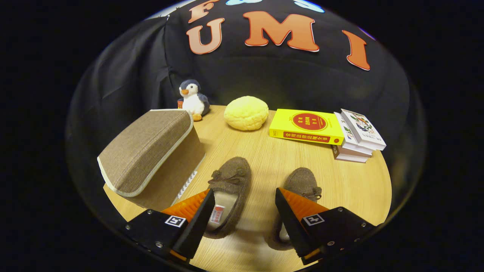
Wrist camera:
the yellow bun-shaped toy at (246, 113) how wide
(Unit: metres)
Probably around 0.157 metres.
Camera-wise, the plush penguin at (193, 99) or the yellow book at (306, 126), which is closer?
The yellow book is nearer.
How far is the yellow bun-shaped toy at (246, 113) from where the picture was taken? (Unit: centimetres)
It's 42.6 centimetres away.
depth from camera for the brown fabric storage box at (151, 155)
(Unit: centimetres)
The depth is 17.9 centimetres.
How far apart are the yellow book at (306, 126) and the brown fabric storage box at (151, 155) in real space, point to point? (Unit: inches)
Roughly 17.6 inches.
